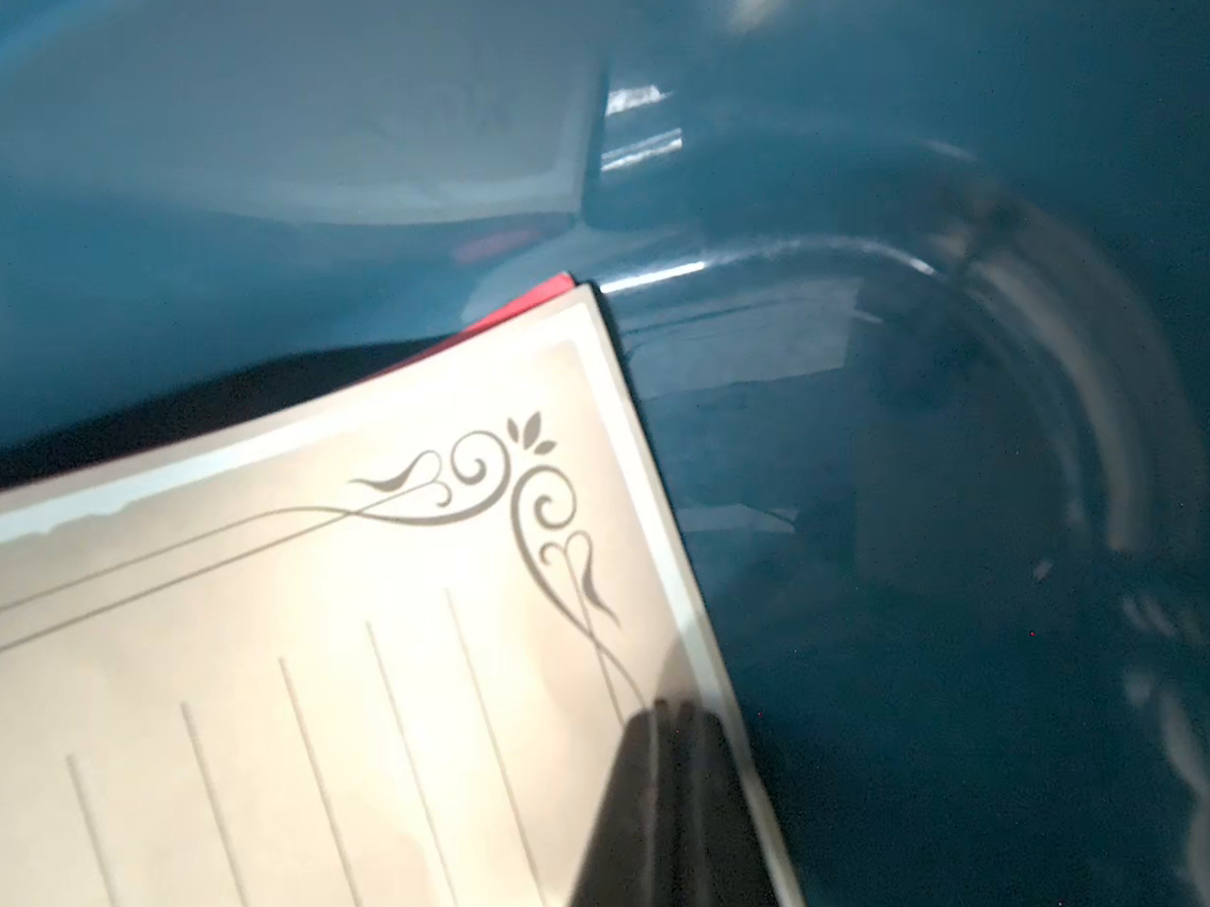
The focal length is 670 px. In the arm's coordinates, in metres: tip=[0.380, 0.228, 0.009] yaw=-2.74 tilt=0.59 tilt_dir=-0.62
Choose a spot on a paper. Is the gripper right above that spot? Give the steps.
Paper: at (219, 731)
Going straight down, the gripper lands at: (686, 751)
Error right in the picture ≈ -0.063 m
Error up in the picture ≈ 0.002 m
Picture right, in the arm's axes = (cos(yaw), sin(yaw)) = (cos(-2.74), sin(-2.74)) = (-0.920, -0.391)
Picture up, in the arm's axes = (-sin(yaw), cos(yaw)) = (0.391, -0.920)
Move = error right * picture right + error up * picture up = -0.063 * (-0.920, -0.391) + 0.002 * (0.391, -0.920) = (0.059, 0.023) m
Target = tip + move = (0.380, 0.228) + (0.059, 0.023) = (0.439, 0.251) m
Distance to move = sqrt(0.059^2 + 0.023^2) = 0.063 m
Lined up (within 0.02 m)? 0.063 >= 0.02, so no
